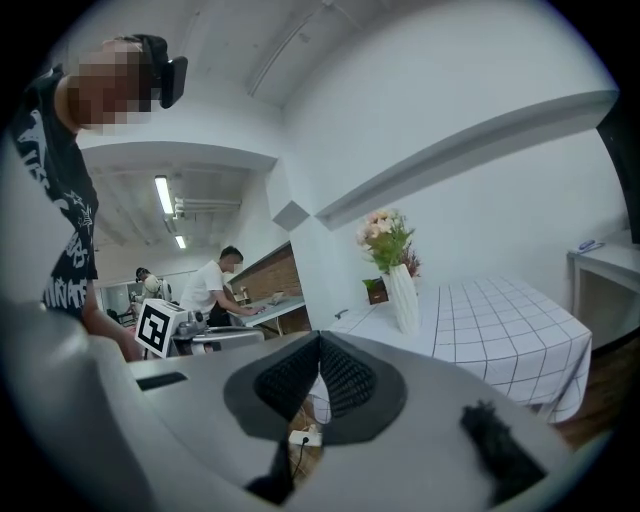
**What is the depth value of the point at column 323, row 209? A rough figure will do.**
About 119 centimetres

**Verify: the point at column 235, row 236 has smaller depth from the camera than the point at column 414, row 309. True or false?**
False

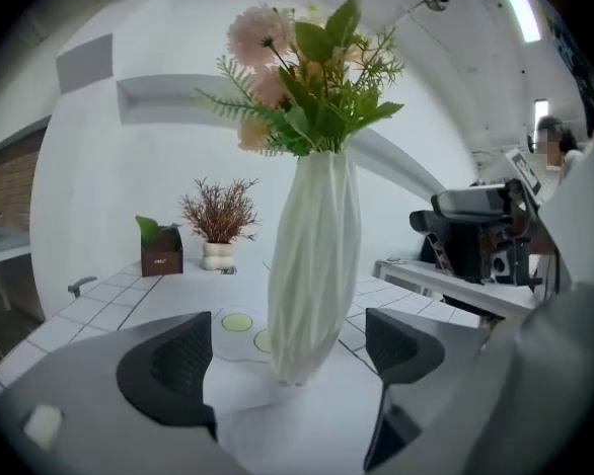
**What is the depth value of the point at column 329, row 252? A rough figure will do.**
About 10 centimetres

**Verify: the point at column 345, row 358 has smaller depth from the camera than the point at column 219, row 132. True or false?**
True

